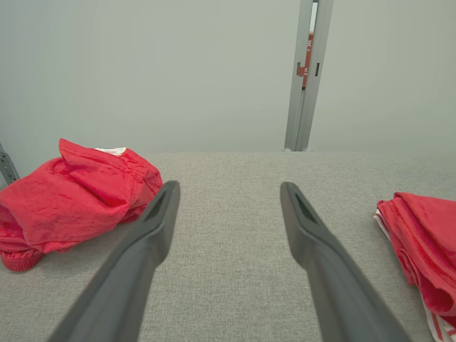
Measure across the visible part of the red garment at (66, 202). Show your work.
Physical size ≈ 9.5 cm
Edges: (37, 168), (96, 236)
Size in pixels = √((96 - 37)² + (236 - 168)²) = 90 px
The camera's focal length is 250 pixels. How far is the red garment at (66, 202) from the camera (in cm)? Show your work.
Depth = focal length × physical size / size in pixels = 250 × 9.5 / 90 = 26.4 cm
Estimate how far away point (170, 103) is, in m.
0.76
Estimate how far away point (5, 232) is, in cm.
26.7
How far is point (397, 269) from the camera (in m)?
0.26
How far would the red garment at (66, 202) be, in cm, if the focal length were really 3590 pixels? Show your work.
Depth = focal length × physical size / size in pixels = 3590 × 9.5 / 90 = 378.9 cm
